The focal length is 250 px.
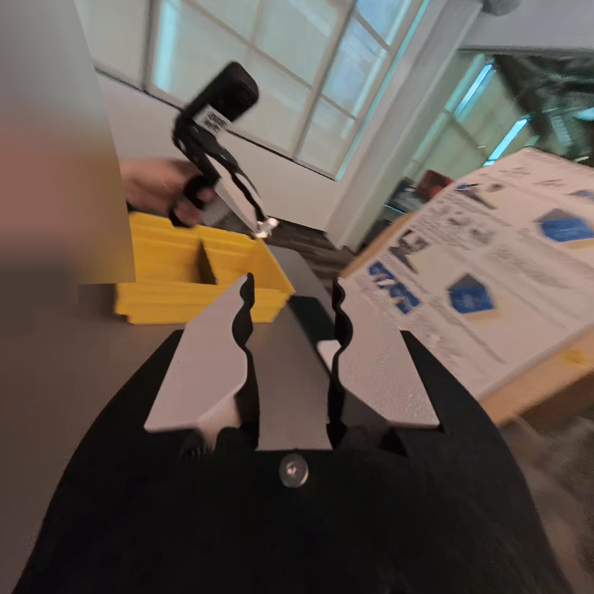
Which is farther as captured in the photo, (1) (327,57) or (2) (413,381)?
(1) (327,57)

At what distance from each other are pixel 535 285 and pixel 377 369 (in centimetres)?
38.5

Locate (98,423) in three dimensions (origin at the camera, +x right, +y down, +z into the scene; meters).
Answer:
(-0.049, 0.031, 0.062)

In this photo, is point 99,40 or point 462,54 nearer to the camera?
point 99,40

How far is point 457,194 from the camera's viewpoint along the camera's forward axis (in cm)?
43.3

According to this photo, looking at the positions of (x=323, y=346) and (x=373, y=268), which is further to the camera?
(x=323, y=346)

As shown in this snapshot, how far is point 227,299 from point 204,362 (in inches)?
1.39

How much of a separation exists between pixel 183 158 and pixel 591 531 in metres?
4.045

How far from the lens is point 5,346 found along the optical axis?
0.313m

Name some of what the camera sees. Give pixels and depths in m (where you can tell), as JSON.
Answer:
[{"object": "divided yellow bin", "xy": [192, 282]}, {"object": "wooden board", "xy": [526, 399], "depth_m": 0.302}, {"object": "bolt", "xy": [266, 225], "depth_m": 0.273}, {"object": "grey bench", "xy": [282, 379], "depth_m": 0.458}]

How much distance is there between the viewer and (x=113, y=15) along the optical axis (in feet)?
5.885

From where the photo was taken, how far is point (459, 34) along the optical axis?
241.7 cm

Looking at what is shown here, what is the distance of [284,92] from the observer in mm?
2530

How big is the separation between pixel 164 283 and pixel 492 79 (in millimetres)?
5056

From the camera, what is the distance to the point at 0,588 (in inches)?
7.54

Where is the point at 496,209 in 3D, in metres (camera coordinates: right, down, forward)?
(0.313, -0.138, 0.392)

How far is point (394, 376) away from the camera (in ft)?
0.242

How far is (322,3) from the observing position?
87.36 inches
